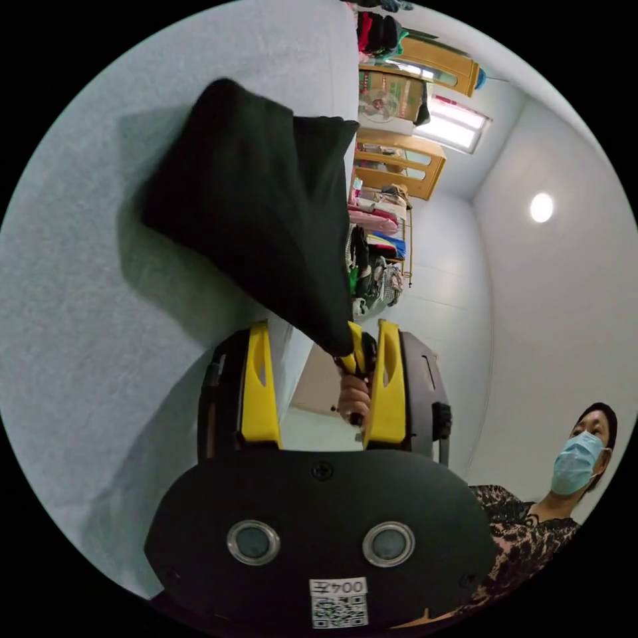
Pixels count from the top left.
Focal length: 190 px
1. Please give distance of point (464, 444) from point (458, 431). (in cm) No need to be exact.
35 centimetres
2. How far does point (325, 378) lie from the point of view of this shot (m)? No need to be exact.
2.82 metres
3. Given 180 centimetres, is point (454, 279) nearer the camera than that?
nope
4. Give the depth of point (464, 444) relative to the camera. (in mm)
2271 millimetres
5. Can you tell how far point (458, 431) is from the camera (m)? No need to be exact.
2.35 metres
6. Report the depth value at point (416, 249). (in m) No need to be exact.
3.08 metres
